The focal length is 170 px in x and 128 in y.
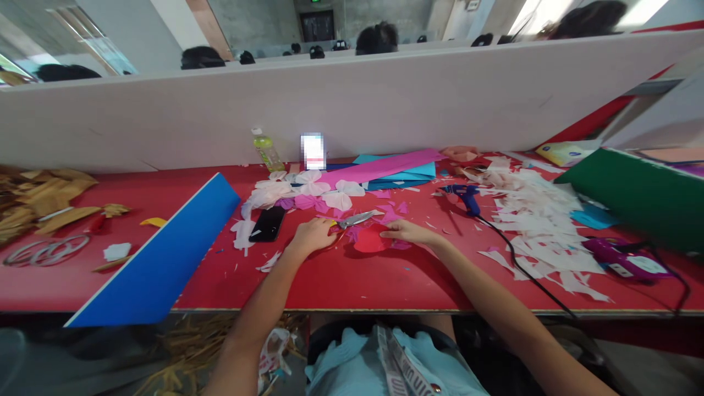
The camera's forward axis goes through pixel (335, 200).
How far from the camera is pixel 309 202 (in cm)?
53.3

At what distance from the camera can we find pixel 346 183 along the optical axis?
57.3 cm

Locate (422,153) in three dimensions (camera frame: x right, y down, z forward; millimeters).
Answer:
(333, -238, 658)

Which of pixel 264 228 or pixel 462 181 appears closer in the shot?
pixel 264 228

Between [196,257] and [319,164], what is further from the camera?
[319,164]

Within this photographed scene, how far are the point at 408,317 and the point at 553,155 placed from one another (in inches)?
34.65

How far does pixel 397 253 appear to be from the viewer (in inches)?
15.50

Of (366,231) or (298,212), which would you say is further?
(298,212)

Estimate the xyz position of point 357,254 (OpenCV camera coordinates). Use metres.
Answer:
(0.050, 0.166, 0.394)

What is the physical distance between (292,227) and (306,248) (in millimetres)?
141

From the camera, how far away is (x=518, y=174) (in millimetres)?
513

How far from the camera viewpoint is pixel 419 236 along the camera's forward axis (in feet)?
1.101

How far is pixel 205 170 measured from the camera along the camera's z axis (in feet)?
2.583

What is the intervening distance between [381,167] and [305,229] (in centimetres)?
41.0

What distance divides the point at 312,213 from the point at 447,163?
1.866 feet

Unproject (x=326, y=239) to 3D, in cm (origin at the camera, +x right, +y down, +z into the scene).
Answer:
(-2.1, 11.4, 37.9)

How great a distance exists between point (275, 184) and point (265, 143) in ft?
0.609

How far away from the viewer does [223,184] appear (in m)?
0.483

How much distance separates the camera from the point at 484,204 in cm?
49.6

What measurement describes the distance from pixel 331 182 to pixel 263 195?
0.220 meters

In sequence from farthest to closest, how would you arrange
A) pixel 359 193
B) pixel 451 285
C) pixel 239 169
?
pixel 239 169, pixel 359 193, pixel 451 285

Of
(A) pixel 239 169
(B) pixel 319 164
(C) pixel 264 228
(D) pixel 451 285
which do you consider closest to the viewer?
(D) pixel 451 285

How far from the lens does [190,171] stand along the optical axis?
785 mm
